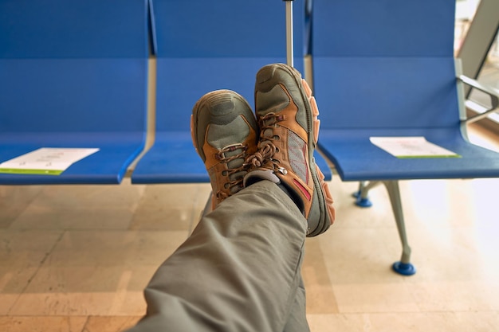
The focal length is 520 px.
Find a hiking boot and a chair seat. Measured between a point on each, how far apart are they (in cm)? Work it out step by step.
Hiking boot: pixel (289, 143), depth ≈ 92.8 cm
Chair seat: pixel (182, 162), depth ≈ 113.4 cm
Difference across the image ≈ 21.7 cm
Depth difference = 113.4 - 92.8 = 20.6 cm
Distance = √(difference across the image² + depth difference²) = √(21.7² + 20.6²) = 29.9 cm
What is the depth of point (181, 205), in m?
1.470
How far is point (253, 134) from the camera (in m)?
0.989
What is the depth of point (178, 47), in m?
1.355
